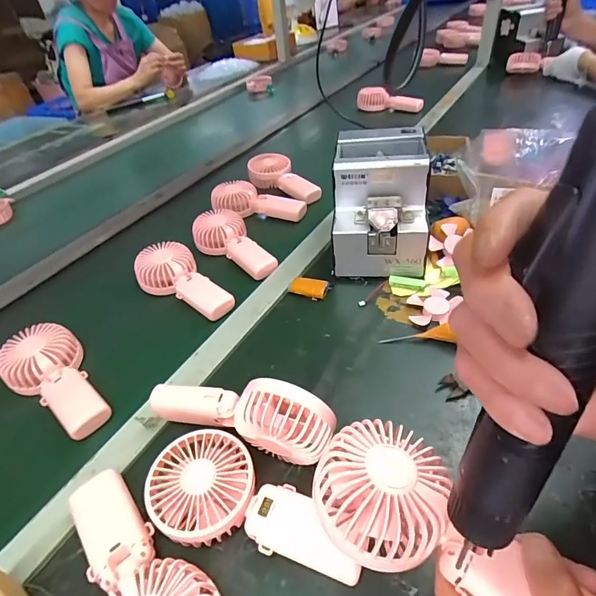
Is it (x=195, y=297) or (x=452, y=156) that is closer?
(x=195, y=297)

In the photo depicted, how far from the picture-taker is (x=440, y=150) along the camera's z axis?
0.755 meters

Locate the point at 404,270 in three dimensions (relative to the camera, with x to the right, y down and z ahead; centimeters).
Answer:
(14.5, -3.8, 55.4)

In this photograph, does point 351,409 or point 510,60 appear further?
point 510,60

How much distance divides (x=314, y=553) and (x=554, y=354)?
0.830ft

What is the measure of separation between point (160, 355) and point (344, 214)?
0.320 m

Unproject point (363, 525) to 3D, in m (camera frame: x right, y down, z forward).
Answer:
(0.040, 0.140, 0.249)

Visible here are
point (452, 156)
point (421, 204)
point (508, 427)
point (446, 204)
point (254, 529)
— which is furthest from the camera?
point (452, 156)

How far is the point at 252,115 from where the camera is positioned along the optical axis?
1475 mm

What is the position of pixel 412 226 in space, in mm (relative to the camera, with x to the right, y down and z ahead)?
(146, -92, 517)

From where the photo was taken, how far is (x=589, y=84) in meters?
1.005

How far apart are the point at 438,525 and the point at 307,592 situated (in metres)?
0.133

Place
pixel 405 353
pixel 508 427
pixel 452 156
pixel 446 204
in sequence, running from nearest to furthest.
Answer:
pixel 508 427 → pixel 405 353 → pixel 446 204 → pixel 452 156

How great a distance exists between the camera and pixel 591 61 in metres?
1.011

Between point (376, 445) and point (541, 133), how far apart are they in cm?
49.3

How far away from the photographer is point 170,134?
4.603ft

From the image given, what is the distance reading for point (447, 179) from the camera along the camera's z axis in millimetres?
668

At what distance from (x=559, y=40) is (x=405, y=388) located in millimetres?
1149

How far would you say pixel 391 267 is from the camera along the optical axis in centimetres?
55.4

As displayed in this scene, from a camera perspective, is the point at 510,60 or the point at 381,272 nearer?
the point at 381,272

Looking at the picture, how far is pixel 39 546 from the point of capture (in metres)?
0.343

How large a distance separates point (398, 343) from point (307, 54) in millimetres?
1573

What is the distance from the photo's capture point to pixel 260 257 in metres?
0.613
